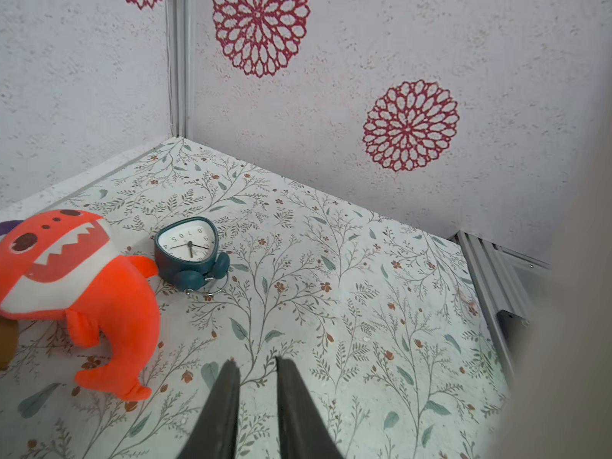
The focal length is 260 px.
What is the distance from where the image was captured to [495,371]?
40.3 centimetres

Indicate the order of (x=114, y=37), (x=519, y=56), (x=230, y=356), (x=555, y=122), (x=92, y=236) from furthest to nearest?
(x=555, y=122) → (x=519, y=56) → (x=114, y=37) → (x=230, y=356) → (x=92, y=236)

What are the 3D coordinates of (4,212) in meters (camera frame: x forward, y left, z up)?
(0.309, 0.439, 0.023)

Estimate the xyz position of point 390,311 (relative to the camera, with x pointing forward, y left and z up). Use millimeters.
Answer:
(415, -123, -117)

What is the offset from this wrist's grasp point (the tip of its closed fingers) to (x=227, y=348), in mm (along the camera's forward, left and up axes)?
(197, 77, -81)

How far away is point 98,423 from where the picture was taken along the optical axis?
20.5cm

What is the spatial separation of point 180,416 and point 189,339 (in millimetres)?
72

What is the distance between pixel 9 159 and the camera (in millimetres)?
298

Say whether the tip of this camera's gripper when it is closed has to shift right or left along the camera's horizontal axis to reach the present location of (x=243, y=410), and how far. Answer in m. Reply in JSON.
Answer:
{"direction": "left", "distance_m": 0.049}

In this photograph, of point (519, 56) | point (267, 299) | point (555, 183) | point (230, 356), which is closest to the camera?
point (230, 356)

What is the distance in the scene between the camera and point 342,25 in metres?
0.495

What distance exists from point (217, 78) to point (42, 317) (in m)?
0.570

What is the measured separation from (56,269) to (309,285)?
30.7cm

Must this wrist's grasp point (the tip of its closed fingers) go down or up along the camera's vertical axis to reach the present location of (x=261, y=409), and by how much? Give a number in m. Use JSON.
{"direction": "down", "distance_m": 0.124}

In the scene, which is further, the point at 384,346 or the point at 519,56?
the point at 519,56

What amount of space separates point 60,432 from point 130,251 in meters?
0.203

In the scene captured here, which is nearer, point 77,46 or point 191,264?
point 191,264

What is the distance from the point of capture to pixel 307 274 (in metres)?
0.415

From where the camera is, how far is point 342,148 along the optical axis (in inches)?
24.16

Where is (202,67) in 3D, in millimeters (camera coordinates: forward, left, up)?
(585, 252, 368)

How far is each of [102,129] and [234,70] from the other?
1.015ft

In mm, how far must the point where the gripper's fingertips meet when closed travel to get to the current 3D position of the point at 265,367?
223

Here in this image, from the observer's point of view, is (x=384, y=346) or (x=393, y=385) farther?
(x=384, y=346)

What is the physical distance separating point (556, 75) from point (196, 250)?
615 mm

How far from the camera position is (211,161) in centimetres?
57.3

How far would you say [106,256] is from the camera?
9.29 inches

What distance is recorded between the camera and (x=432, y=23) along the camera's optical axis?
0.471 meters
